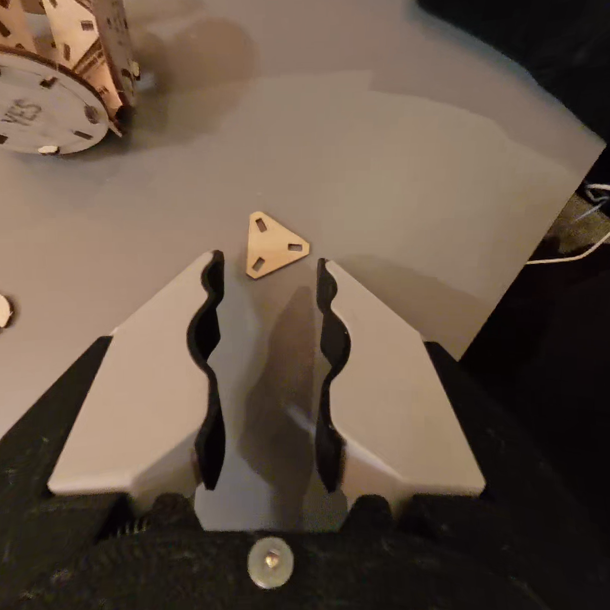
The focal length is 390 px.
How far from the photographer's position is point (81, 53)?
14.6 centimetres

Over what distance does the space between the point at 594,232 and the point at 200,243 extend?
9.85 inches

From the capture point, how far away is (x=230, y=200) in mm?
167

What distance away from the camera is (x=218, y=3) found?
0.18m

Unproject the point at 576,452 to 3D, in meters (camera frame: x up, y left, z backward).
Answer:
(-0.058, -0.106, -0.163)

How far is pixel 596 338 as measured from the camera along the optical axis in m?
0.19

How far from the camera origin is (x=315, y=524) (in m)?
0.15

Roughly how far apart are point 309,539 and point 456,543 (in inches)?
0.86

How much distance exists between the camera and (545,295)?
20.7cm

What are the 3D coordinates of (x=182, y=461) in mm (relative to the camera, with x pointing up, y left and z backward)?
(-27, 22, -66)

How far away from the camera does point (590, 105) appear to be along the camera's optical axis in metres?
0.20

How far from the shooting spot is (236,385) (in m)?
0.15

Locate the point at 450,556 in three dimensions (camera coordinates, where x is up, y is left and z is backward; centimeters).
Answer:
(-3.3, -1.9, -5.3)

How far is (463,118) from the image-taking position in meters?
0.20
